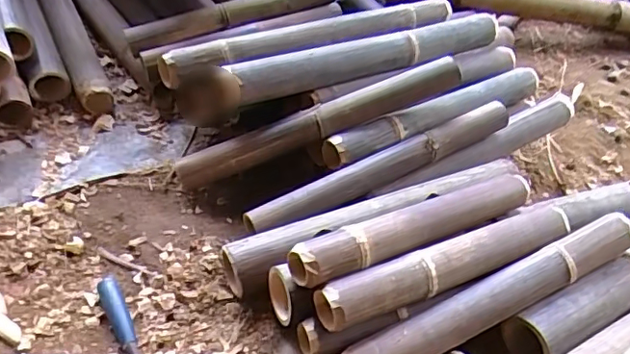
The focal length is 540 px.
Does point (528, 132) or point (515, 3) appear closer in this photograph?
point (528, 132)

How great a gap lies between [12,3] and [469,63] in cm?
85.2

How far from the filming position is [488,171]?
2.805 feet

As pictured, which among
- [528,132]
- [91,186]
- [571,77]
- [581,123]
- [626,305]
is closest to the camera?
[626,305]

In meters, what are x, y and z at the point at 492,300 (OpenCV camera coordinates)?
(0.216, 0.150, 0.662)

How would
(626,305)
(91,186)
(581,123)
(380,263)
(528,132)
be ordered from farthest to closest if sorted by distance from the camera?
(581,123) → (528,132) → (91,186) → (626,305) → (380,263)

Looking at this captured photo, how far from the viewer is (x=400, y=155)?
84.7cm

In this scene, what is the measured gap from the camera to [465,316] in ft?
2.117

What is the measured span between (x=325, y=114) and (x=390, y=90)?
0.112m

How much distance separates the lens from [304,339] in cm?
64.2

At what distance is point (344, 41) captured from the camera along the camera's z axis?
0.934m

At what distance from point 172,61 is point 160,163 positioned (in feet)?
0.547

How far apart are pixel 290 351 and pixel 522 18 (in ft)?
3.634

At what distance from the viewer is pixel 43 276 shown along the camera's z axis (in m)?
0.719

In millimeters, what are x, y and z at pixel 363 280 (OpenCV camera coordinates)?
(56, 119, 624)

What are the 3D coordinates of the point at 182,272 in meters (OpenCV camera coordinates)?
(-0.180, 0.130, 0.741)

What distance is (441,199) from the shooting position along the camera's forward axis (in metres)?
0.739

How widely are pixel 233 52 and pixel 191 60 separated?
0.065 m

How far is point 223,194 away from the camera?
2.743 ft

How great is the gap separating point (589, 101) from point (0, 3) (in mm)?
1189

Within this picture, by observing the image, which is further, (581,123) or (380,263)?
(581,123)

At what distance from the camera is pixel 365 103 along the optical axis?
2.837 ft

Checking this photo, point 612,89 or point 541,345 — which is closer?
point 541,345
